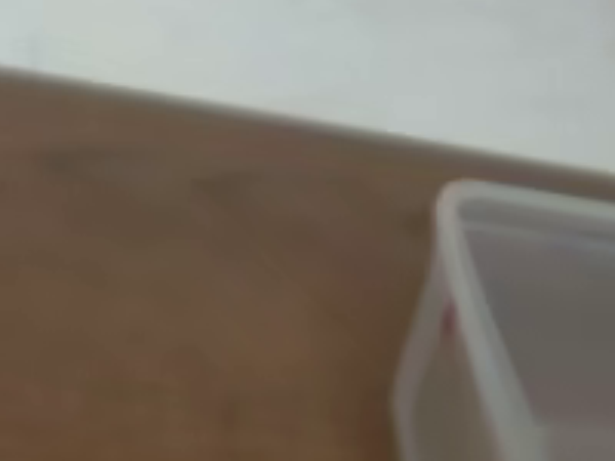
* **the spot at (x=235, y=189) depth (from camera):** 54.9 centimeters.
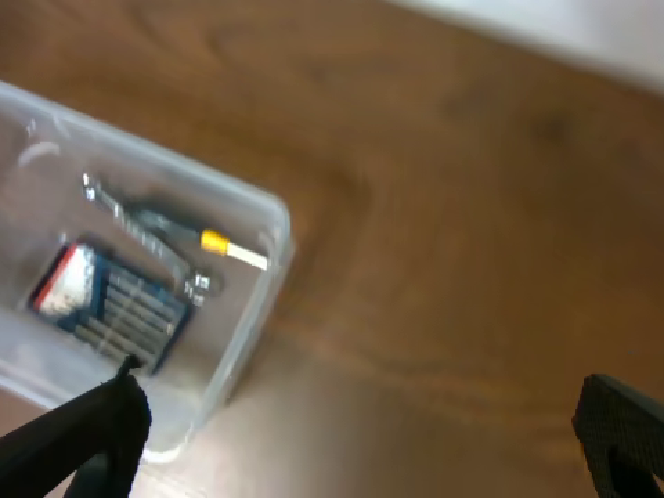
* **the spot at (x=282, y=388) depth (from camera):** 38.3 centimeters.
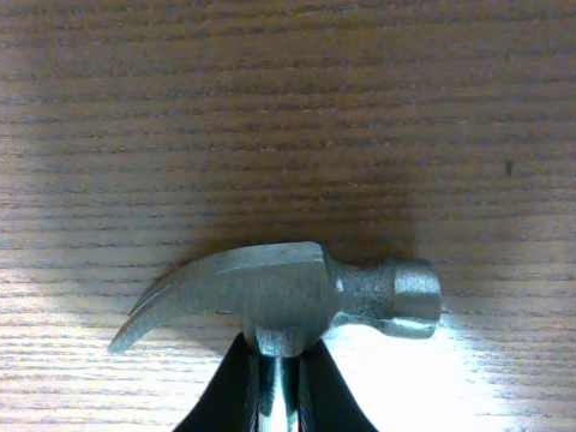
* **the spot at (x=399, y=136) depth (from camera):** 7.9 centimeters.
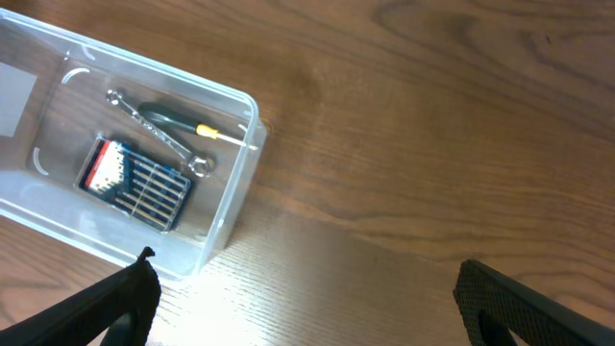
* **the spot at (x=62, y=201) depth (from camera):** 39.4 centimeters.
